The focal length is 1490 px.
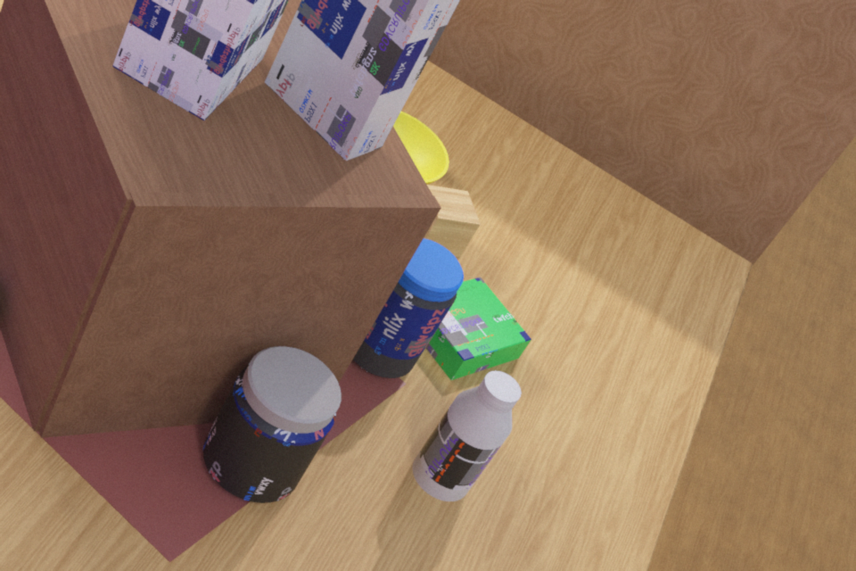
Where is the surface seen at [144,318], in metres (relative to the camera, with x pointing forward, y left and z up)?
(0.986, 0.187, -0.021)

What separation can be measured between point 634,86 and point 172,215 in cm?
79.2

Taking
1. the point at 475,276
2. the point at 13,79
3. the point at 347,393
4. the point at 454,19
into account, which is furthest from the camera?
the point at 454,19

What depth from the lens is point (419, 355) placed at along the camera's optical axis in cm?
122.2

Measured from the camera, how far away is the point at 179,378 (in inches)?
41.52

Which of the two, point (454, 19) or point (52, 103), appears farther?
point (454, 19)

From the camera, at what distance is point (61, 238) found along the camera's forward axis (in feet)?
3.250

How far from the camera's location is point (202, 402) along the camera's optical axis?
3.575 feet

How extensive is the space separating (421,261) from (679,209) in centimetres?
56.0

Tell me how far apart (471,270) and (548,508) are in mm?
266

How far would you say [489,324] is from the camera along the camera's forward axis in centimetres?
129.2

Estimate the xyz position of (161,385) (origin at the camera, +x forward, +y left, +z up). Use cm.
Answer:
(105.2, 18.8, -7.1)

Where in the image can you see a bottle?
(467, 438)

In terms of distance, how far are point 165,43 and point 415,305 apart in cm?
31.1

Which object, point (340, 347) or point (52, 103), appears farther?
point (340, 347)

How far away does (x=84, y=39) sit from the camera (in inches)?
39.08

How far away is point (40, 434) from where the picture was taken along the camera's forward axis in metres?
1.040

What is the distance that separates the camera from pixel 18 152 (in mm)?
1053
